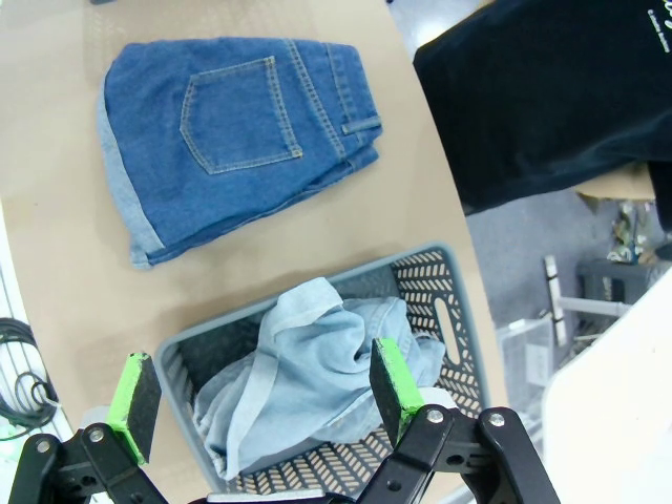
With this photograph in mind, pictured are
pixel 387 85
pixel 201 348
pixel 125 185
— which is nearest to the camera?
pixel 125 185

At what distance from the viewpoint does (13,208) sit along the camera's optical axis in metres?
0.34

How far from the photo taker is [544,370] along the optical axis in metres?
1.48

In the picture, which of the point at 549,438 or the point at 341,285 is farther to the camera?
the point at 549,438

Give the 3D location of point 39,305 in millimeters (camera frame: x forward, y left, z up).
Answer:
(355, 361, -56)

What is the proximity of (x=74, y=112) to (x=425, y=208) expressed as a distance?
1.602 feet

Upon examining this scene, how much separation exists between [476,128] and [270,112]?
0.33m

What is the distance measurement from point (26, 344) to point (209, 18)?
1.872 feet

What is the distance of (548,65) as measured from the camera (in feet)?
1.27

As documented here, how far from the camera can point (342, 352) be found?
0.969ft

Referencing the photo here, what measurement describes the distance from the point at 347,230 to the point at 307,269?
0.232 feet

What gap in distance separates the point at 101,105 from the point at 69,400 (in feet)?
1.16

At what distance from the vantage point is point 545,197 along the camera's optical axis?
1.60 metres

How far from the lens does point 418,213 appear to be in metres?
0.51

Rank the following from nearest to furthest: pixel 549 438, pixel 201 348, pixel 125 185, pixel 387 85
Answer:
pixel 125 185 → pixel 201 348 → pixel 387 85 → pixel 549 438

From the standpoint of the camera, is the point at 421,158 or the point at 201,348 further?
the point at 421,158

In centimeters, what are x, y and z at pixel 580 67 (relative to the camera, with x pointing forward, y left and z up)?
(35.3, -29.9, 23.6)

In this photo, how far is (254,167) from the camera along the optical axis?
16.23 inches

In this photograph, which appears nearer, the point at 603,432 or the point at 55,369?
the point at 55,369

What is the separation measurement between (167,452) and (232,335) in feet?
0.60

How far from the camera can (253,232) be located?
1.441ft

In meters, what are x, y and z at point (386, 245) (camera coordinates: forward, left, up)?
(0.491, -0.065, 0.018)

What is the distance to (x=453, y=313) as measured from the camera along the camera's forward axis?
1.239 feet
